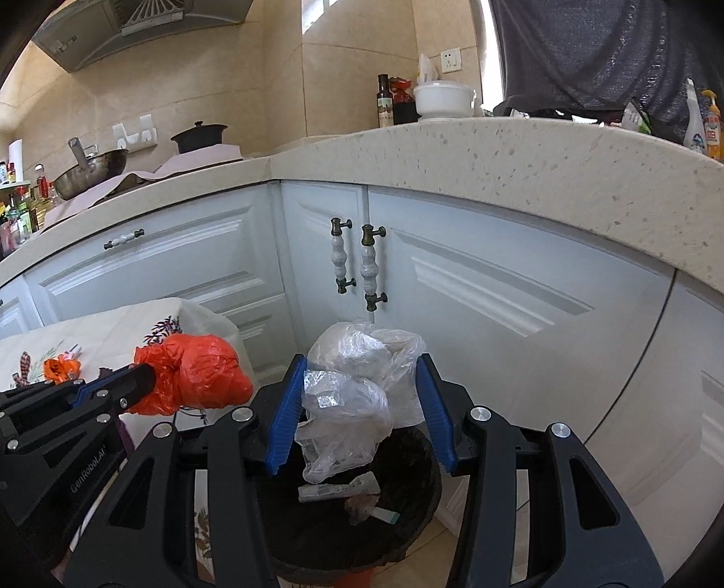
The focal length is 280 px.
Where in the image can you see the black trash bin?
[407, 520]

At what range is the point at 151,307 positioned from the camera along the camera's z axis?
0.32 meters

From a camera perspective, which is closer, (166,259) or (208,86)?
(166,259)

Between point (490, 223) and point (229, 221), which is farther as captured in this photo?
point (229, 221)

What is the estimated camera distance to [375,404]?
106 mm

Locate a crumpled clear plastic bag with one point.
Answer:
[358,389]

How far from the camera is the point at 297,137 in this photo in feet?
2.43

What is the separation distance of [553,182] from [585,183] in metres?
0.02

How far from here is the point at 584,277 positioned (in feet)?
0.48

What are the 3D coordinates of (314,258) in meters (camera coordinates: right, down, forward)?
(-0.103, -0.069, 0.583)

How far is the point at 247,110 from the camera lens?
3.104 feet

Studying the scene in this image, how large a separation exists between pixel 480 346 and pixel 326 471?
199mm

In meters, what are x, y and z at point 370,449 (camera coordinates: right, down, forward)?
(0.003, 0.071, 0.111)

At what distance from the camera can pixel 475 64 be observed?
1.956 ft

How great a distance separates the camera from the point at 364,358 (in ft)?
0.38

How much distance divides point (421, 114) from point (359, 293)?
1.920 feet

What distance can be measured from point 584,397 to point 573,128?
19.5cm

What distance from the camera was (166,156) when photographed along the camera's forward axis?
2.759 feet

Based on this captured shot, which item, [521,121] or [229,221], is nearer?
[521,121]
